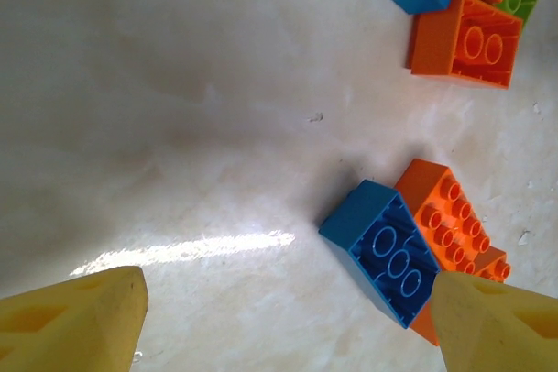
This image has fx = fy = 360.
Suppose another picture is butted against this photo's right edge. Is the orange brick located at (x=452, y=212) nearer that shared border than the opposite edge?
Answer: yes
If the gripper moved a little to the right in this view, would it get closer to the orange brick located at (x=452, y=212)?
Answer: yes
